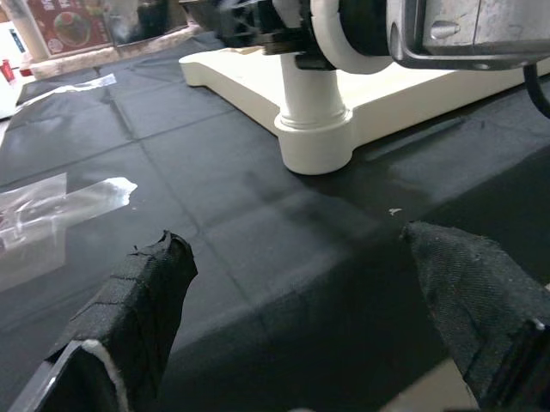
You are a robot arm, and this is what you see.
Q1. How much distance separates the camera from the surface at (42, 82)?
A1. About 731 mm

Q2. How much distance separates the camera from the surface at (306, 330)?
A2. About 169 mm

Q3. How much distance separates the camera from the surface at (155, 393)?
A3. About 77 mm

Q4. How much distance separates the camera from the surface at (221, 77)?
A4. About 407 mm

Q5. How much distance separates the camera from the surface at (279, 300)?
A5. About 169 mm

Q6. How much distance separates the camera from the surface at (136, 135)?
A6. About 383 mm

